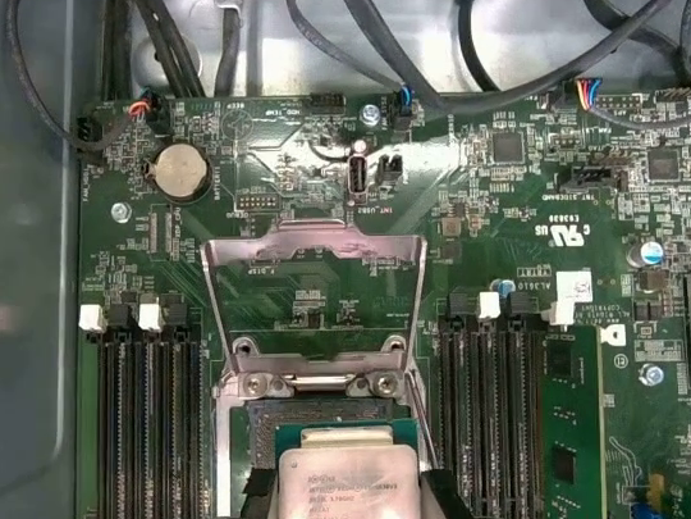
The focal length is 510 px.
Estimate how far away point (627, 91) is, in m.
0.192
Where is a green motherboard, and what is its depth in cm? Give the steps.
Location: (562, 395)
Edges: (82, 323), (687, 323)
Size in pixels = 687 - 82 = 605 px
True size: about 21.6 cm
Depth = focal length * true size / size in pixels = 510 * 21.6 / 605 = 18.2 cm
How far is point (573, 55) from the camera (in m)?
0.206
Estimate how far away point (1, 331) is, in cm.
14.9
